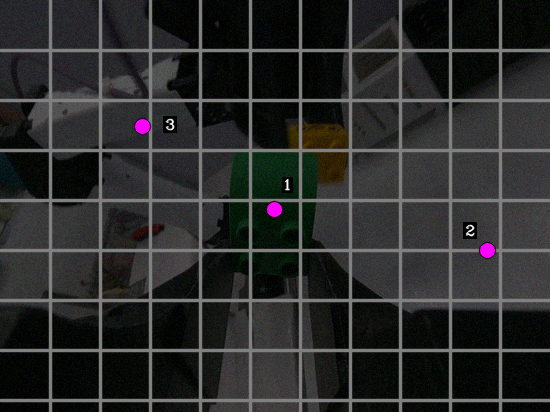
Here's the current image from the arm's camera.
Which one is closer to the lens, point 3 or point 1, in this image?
point 1
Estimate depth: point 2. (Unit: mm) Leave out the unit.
415
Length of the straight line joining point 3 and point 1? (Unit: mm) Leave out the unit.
301
